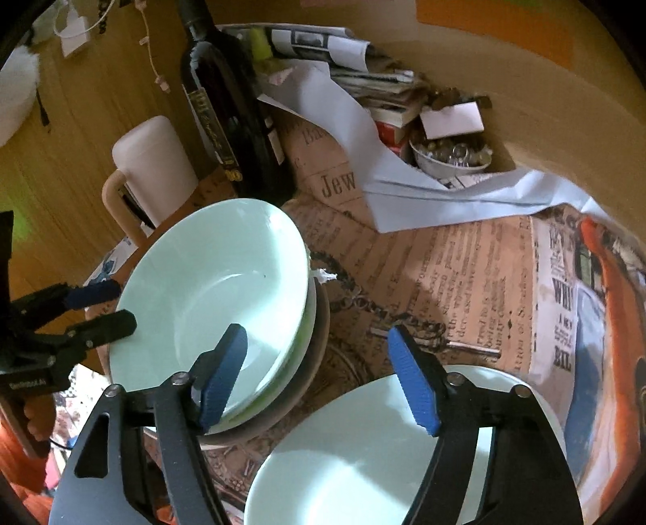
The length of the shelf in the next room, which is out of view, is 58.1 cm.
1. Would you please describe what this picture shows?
Black gripper jaws with blue pads are held over pale green dishes on a newspaper-print covering, with a dark bottle, a pale mug-like vessel, a stack of papers and a small bowl of odds and ends behind them.
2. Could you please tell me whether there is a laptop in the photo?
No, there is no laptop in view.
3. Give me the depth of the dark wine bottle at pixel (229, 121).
roughly 7.7 inches
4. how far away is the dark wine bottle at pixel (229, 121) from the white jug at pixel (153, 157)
roughly 3.6 inches
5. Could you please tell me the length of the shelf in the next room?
58.1 cm
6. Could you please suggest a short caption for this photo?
Robot grippers reach over pale green dishes on a cluttered table.
